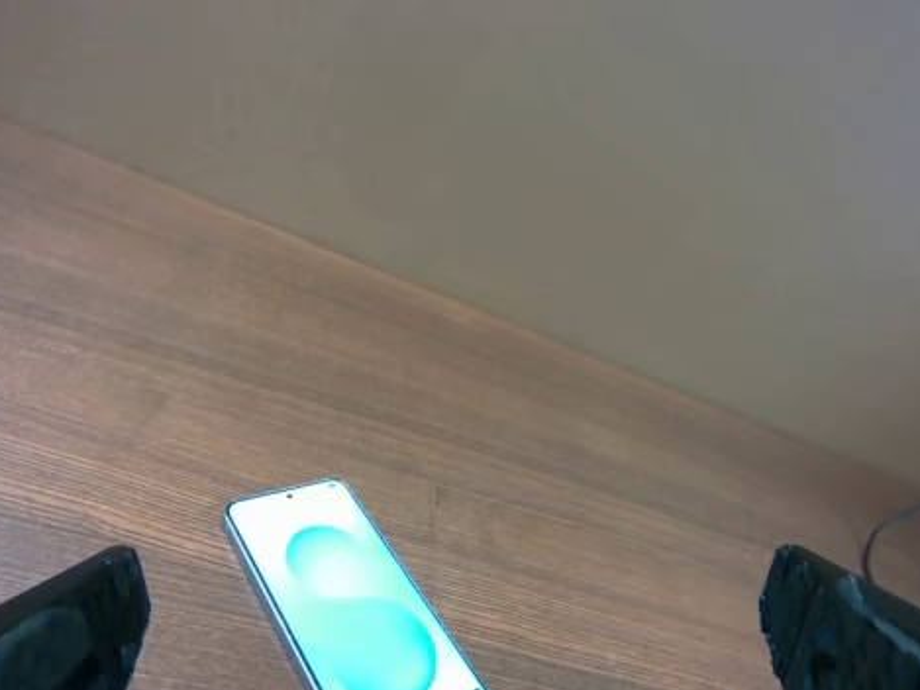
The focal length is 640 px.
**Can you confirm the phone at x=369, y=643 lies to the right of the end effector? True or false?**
false

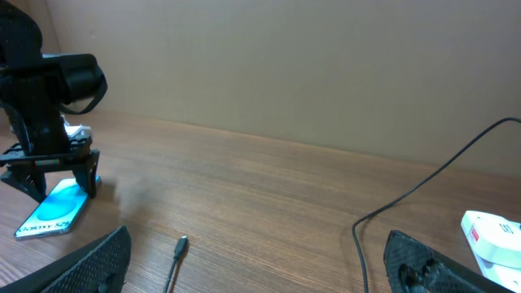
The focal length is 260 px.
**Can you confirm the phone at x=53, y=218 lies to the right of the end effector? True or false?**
false

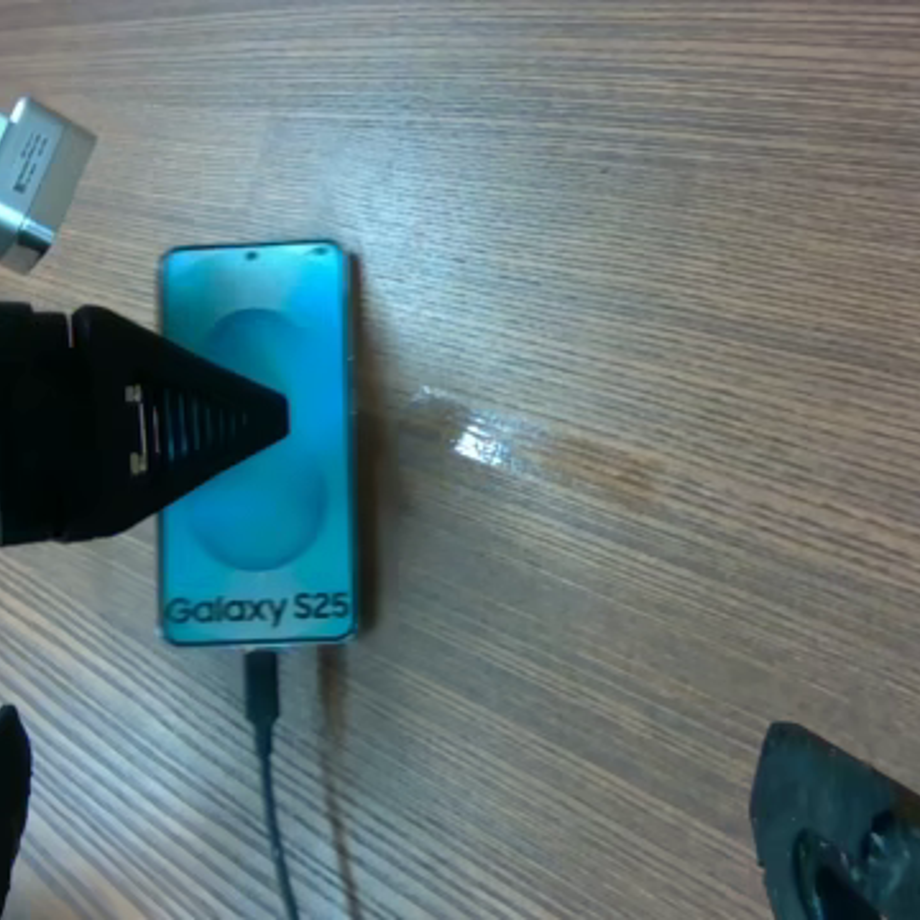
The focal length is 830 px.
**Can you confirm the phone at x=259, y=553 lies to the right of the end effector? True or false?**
false

